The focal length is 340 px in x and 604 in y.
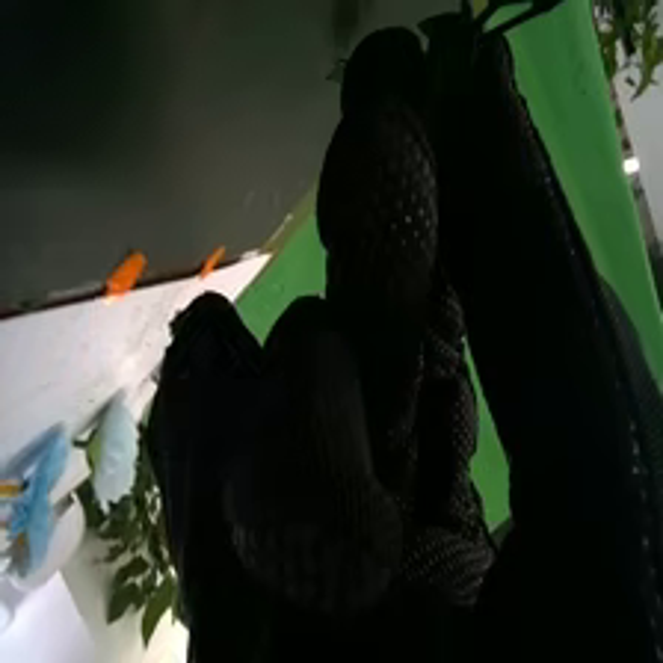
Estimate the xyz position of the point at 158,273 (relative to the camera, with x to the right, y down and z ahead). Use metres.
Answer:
(-0.081, -0.014, 0.153)

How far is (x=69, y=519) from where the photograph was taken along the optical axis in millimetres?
2286

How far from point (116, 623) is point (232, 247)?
3.030 m

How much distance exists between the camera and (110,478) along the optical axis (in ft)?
0.776

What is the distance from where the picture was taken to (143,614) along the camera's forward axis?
103.37 inches

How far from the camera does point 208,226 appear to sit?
0.528ft

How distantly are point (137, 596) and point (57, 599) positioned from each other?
1.691 ft

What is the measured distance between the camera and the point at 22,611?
7.417 feet

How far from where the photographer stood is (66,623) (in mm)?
2303

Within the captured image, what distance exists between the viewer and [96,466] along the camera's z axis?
0.768 ft

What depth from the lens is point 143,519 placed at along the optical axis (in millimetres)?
2647

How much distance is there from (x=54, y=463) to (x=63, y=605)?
9.503 feet

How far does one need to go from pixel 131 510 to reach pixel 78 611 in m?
0.470

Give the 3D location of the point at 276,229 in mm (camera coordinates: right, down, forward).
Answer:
(-52, -51, 302)

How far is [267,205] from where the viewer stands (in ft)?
0.729

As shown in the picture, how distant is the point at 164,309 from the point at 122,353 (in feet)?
0.089

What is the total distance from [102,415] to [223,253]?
12.2 cm

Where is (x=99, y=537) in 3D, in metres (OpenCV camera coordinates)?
(-1.814, 0.903, 2.551)
